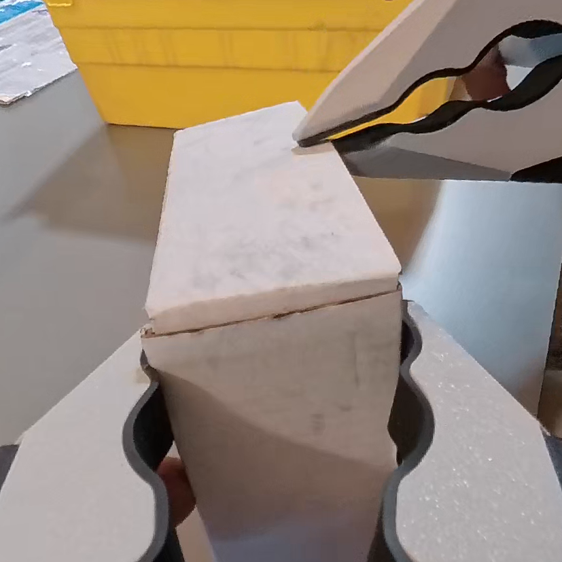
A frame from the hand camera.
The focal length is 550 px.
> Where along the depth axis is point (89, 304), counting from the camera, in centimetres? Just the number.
32.4
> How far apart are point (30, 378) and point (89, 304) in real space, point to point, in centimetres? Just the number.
5.8
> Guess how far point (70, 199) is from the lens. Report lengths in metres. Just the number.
0.415
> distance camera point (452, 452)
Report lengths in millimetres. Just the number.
86
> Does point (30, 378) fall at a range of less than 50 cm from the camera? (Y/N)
Y
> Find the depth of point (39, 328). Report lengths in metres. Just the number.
0.313
